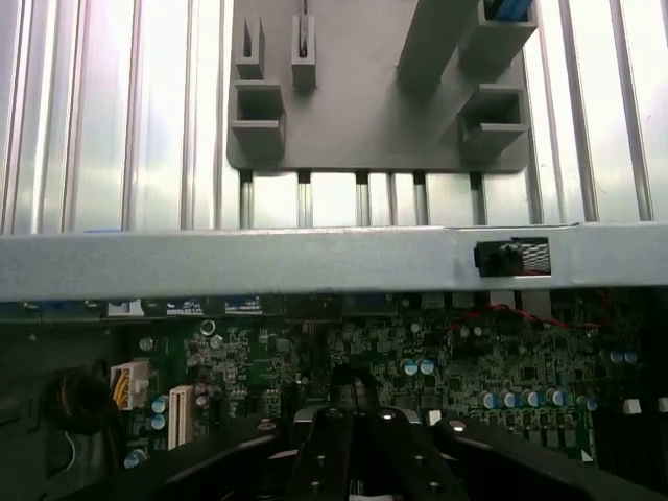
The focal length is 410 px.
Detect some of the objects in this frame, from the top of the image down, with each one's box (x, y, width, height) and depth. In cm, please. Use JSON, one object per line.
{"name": "gray plastic tool holder", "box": [398, 0, 84, 96], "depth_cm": 23.3}
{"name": "thin metal tool", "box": [299, 0, 10, 58], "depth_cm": 26.8}
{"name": "silver metal bar", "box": [618, 0, 50, 220], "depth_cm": 30.7}
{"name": "silver metal bar", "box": [192, 1, 32, 229], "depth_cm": 29.7}
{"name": "gray plastic tool holder", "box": [459, 2, 79, 79], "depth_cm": 27.3}
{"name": "gray plastic tool holder", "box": [291, 16, 25, 77], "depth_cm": 26.6}
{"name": "gray plastic tool holder", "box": [235, 18, 30, 62], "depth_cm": 27.2}
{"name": "gray plastic tool holder", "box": [232, 80, 53, 81], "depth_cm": 24.3}
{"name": "gray plastic tool holder", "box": [457, 84, 71, 80], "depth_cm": 26.9}
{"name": "silver metal bar", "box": [252, 172, 47, 57], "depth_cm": 28.0}
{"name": "silver metal bar", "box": [311, 172, 46, 56], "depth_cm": 28.1}
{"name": "silver metal bar", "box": [426, 173, 48, 53], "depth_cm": 28.4}
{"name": "silver metal bar", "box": [368, 173, 24, 53], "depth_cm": 28.4}
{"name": "silver metal bar", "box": [0, 222, 668, 80], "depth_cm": 10.0}
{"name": "green circuit board", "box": [127, 291, 516, 172], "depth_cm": 24.6}

